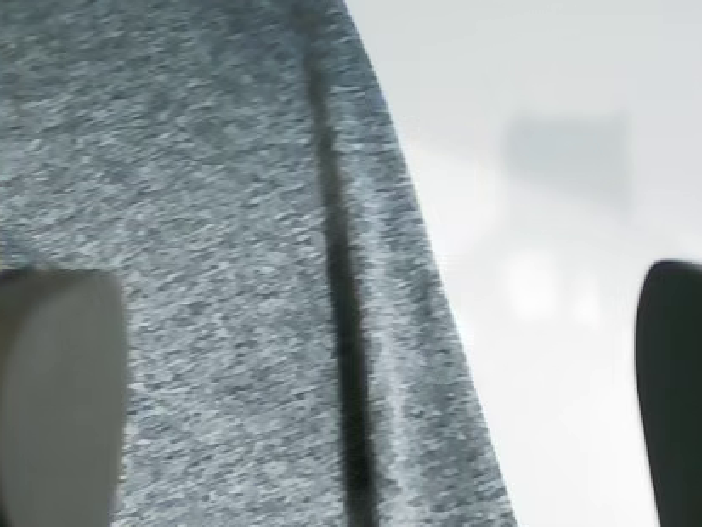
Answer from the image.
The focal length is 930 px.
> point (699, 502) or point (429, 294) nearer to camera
point (699, 502)
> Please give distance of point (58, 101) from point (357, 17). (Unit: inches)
4.5 inches
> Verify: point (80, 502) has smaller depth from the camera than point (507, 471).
yep
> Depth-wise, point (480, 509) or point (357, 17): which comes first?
point (480, 509)
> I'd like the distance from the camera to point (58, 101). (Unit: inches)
13.8 inches
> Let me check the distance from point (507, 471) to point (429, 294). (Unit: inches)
2.6 inches
